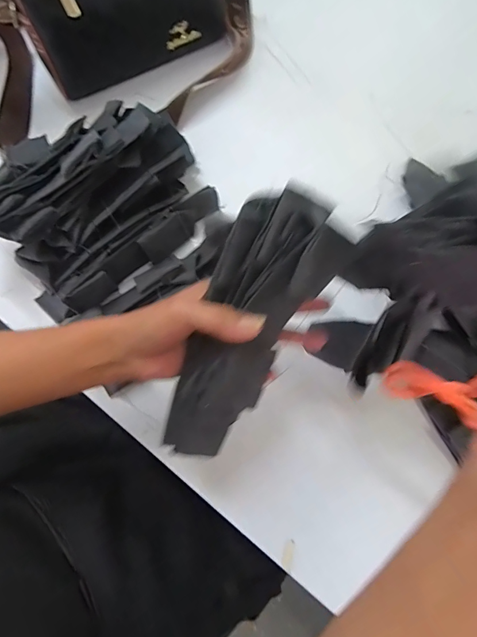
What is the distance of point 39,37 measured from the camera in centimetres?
42.3

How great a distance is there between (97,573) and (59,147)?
41.5 cm

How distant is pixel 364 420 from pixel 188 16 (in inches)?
19.92

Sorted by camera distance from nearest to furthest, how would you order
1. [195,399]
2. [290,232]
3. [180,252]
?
[290,232], [195,399], [180,252]

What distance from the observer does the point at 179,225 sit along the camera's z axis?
1.390 ft

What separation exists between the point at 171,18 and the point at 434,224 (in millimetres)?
438

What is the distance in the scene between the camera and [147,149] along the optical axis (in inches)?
16.45

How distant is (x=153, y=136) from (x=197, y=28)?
181mm

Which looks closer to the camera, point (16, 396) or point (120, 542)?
point (16, 396)

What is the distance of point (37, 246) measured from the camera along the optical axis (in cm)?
41.0

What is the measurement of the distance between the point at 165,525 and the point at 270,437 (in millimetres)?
145

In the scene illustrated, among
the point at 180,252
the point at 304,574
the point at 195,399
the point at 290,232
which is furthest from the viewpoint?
the point at 180,252

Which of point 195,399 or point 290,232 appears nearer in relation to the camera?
point 290,232

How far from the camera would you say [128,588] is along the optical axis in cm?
36.1

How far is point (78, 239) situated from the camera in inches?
16.50

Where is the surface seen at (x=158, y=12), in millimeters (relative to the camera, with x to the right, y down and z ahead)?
(-89, -345, 443)

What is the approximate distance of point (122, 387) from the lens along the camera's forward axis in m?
0.411

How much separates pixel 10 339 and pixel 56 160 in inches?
8.56

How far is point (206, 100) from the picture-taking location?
1.638 feet

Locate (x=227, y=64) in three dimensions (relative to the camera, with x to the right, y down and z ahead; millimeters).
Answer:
(-13, -317, 487)

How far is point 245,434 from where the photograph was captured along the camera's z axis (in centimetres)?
41.9

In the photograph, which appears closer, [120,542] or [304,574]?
[304,574]

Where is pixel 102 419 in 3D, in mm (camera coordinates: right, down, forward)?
(-163, 123, 473)
